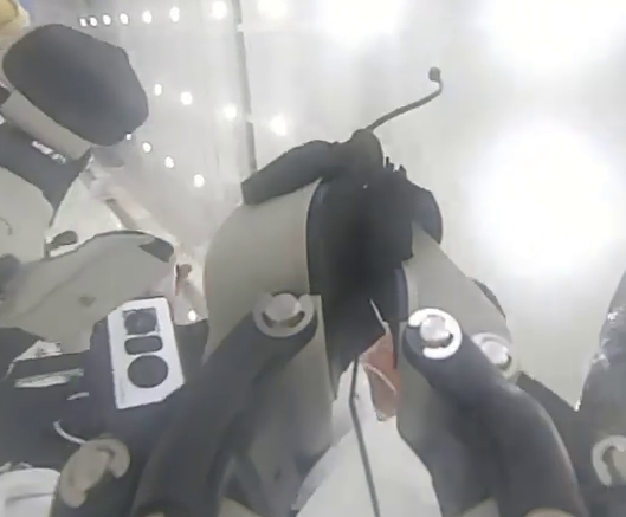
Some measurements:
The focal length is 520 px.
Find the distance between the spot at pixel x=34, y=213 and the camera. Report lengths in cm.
22.9
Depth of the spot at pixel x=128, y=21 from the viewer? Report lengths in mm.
6892
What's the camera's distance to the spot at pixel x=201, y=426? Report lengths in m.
0.082
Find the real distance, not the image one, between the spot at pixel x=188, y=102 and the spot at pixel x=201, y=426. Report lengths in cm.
735.9
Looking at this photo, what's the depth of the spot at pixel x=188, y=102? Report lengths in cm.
694.8
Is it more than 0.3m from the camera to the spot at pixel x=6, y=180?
No
